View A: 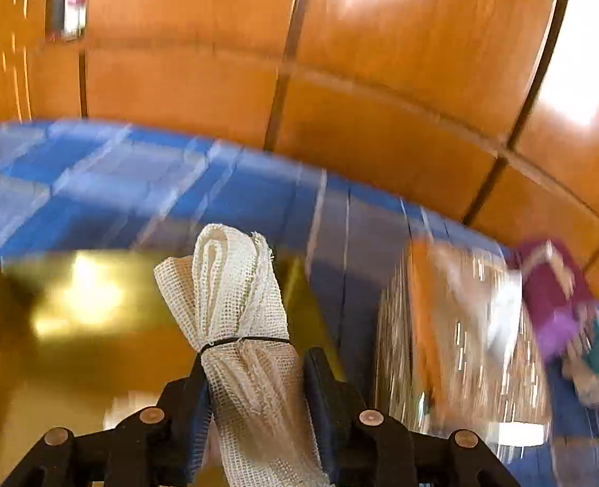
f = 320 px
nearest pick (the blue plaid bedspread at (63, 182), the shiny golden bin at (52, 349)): shiny golden bin
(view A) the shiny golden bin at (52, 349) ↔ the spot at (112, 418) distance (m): 0.080
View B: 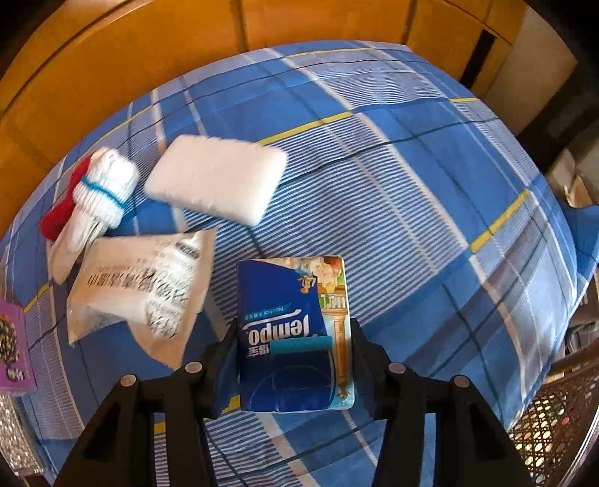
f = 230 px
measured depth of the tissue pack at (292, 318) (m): 0.096
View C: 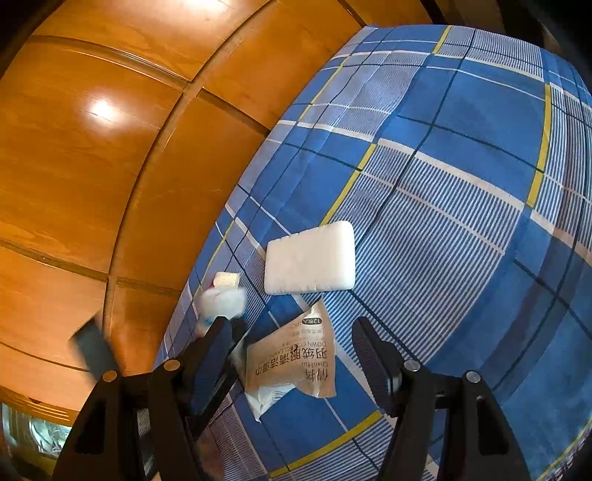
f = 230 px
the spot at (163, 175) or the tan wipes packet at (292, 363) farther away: spot at (163, 175)
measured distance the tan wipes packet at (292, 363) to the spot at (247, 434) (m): 0.154
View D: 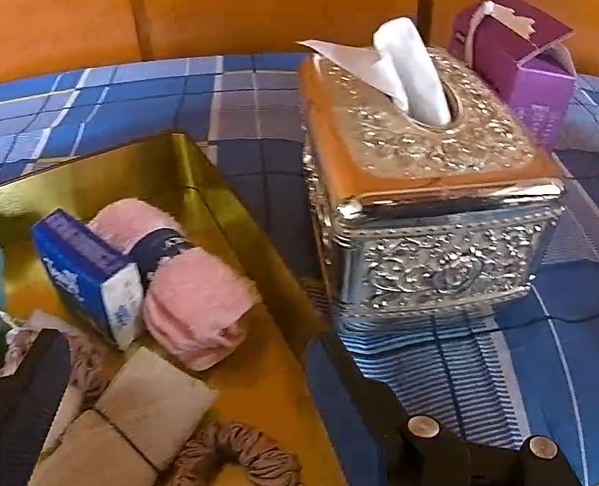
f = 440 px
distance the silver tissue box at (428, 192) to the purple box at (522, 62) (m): 0.146
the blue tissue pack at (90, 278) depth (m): 0.196
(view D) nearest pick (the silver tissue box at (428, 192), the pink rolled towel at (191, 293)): silver tissue box
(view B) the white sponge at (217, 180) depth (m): 0.135
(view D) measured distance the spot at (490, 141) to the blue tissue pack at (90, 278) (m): 0.204
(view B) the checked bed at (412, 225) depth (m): 0.140
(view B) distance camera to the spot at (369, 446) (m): 0.095
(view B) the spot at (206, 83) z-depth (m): 0.199
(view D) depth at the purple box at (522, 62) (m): 0.241
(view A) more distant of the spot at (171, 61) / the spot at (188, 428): spot at (171, 61)
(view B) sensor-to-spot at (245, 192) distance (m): 0.134
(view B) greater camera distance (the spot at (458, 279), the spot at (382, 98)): spot at (382, 98)
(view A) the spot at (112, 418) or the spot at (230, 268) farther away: spot at (112, 418)
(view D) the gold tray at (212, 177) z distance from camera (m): 0.270
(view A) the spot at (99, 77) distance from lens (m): 0.460
